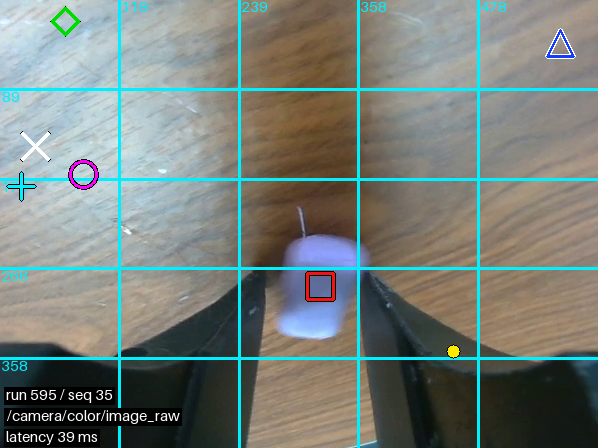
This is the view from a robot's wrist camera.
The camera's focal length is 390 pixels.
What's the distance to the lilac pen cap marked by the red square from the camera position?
I'd say 136 millimetres.
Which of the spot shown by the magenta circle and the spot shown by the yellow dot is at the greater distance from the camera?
the spot shown by the magenta circle
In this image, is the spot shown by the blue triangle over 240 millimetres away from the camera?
No.
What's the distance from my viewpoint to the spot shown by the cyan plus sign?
Approximately 123 millimetres.
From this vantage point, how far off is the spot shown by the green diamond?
96 millimetres.
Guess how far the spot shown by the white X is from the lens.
That's 115 millimetres.
